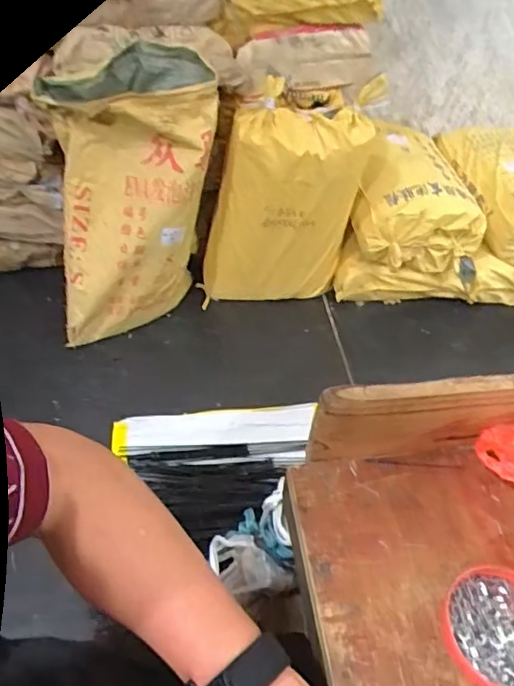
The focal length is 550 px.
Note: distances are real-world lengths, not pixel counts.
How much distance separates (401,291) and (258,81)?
0.812 meters

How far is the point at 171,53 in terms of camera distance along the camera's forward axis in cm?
148.9

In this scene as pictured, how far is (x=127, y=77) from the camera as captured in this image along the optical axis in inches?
56.74

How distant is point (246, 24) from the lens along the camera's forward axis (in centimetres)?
167.7

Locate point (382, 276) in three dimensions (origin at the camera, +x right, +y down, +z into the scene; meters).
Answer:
(0.413, -0.219, 1.795)

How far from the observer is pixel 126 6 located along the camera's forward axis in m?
1.625

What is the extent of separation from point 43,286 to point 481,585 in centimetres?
167.9

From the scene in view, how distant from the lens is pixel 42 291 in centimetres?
178.2

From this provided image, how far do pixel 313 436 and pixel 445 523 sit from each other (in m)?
0.128

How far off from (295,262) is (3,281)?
94.5 centimetres

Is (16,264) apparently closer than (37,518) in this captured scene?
No

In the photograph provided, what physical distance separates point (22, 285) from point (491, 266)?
153.3 centimetres

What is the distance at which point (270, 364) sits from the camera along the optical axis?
176.9cm

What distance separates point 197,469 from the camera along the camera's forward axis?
1302 millimetres

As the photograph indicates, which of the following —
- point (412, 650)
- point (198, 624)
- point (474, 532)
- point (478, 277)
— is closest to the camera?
point (198, 624)

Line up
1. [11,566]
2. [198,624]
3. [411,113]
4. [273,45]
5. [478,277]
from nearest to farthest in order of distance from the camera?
[198,624], [11,566], [273,45], [478,277], [411,113]

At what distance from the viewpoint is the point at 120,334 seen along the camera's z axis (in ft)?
5.622

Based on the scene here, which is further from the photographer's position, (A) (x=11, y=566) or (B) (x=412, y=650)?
(A) (x=11, y=566)

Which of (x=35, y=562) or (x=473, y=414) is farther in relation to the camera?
(x=35, y=562)

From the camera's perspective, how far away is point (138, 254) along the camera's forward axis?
1501mm

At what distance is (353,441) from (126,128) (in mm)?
1245

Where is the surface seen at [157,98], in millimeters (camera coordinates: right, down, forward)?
(-249, -612, 1373)

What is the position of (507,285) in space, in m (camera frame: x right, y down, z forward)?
(0.844, -0.193, 1.842)
